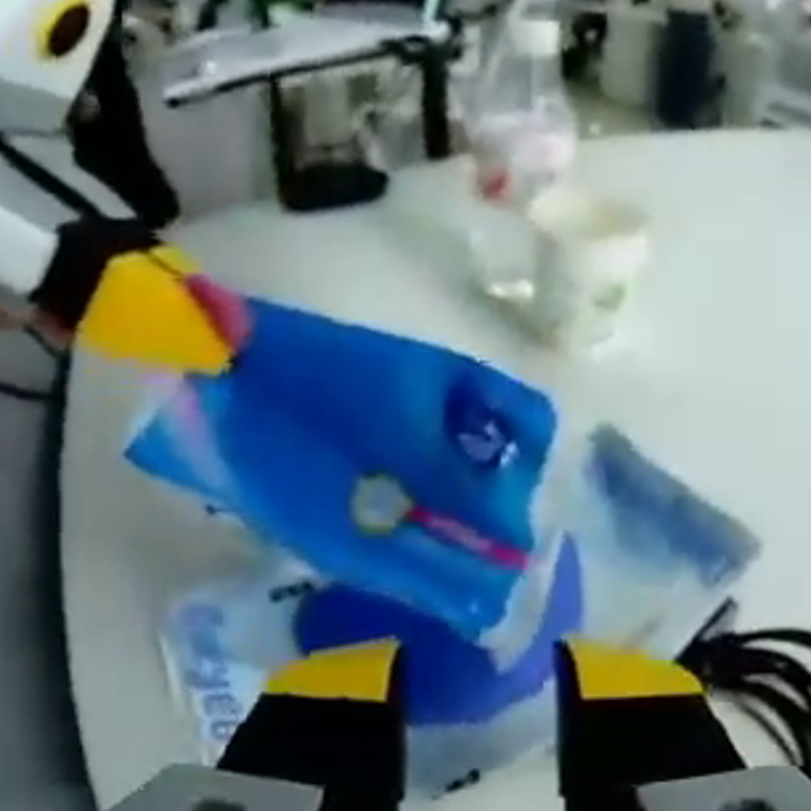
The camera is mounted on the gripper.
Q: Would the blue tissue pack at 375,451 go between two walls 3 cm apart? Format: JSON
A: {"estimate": false}
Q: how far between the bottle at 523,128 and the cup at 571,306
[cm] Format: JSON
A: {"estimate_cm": 10}
